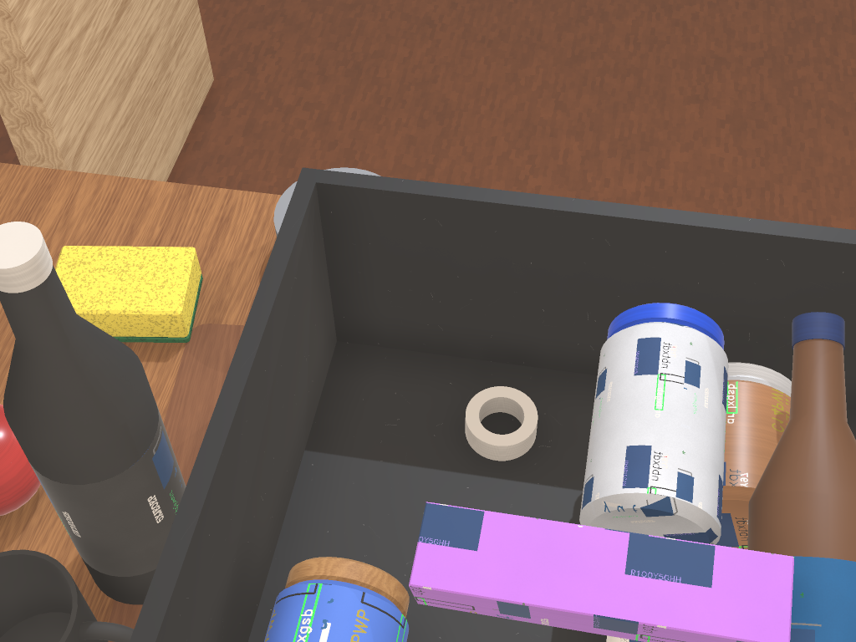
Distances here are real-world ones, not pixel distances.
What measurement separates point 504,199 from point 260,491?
0.784ft

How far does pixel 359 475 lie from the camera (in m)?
0.789

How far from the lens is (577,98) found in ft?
7.673

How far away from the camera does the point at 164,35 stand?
2.096m

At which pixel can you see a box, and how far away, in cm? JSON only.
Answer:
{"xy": [599, 578], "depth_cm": 57.6}

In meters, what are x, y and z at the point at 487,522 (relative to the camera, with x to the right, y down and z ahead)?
(0.032, 0.106, 0.599)

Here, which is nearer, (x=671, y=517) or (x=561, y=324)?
(x=671, y=517)

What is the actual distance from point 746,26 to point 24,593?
7.134 ft

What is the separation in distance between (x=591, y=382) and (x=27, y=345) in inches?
16.67

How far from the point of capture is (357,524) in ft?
2.508

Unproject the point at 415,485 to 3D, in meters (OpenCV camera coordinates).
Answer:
(-0.008, 0.114, 0.783)

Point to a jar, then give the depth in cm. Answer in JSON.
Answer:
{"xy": [339, 604], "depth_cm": 64.0}

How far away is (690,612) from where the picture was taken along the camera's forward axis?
563mm

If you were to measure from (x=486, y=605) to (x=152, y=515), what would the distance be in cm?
20.9

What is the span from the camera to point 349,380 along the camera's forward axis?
2.758ft

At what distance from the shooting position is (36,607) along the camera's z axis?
0.718 meters

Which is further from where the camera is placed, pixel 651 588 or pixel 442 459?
pixel 442 459

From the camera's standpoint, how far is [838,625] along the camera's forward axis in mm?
581

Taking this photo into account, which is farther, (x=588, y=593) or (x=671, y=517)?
(x=671, y=517)
